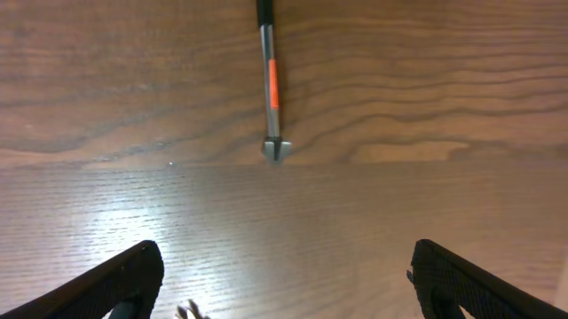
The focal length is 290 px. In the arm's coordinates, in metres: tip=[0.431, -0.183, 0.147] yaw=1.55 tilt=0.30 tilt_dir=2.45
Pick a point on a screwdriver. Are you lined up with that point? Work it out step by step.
Screwdriver: at (277, 147)
Spot straight below the gripper: (247, 164)
Gap right in the image ≈ 0.025 m
Gap up in the image ≈ 0.016 m
Image right, in the arm's axes = (cos(yaw), sin(yaw)) = (cos(1.55), sin(1.55)) = (0.021, 1.000)
Image up, in the arm's axes = (-sin(yaw), cos(yaw)) = (-1.000, 0.021)
Move = gap right × image right + gap up × image up = 0.025 × (0.021, 1.000) + 0.016 × (-1.000, 0.021) = (-0.015, 0.025) m
Target = tip + move = (0.431, -0.183) + (-0.015, 0.025) = (0.416, -0.158) m
Length of the move = √((-0.015)² + 0.025²) = 0.029 m
Lined up (within 0.02 m)? 0.029 ≥ 0.02, so no
